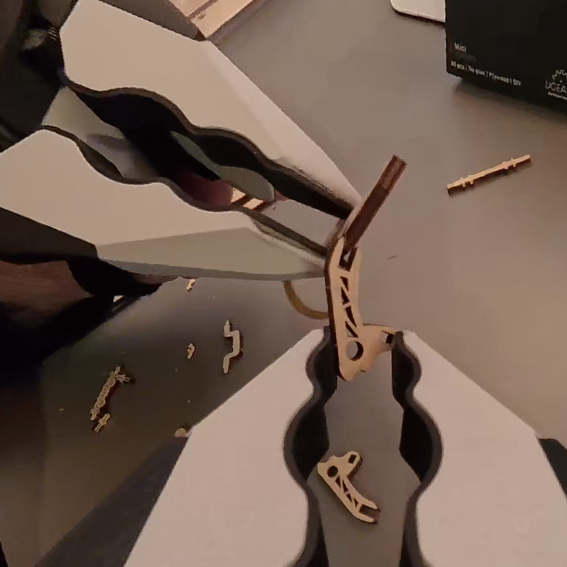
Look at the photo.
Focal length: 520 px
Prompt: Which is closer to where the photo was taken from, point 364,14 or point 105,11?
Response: Point 105,11.

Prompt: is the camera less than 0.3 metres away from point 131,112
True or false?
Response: True.

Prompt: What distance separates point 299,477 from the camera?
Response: 0.088 metres.

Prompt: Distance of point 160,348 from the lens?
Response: 0.302 metres.

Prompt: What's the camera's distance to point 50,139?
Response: 0.165 metres.

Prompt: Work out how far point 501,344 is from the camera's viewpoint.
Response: 0.203 metres.

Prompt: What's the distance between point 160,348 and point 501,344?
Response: 0.185 metres.

